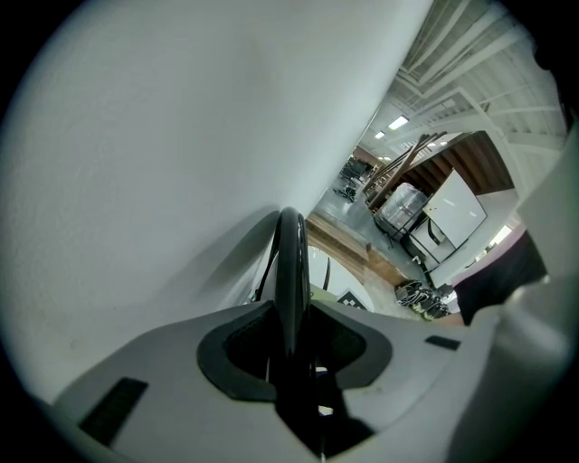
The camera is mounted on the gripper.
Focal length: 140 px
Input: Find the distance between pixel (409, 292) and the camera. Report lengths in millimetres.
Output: About 1541mm.
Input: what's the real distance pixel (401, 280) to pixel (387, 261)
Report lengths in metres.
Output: About 0.450m.
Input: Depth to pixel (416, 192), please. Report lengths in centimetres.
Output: About 202.0cm.
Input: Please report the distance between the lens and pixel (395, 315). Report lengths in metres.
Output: About 1.461m.
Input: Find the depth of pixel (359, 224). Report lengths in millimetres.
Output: About 2211mm.
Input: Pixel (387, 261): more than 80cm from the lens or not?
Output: Yes.
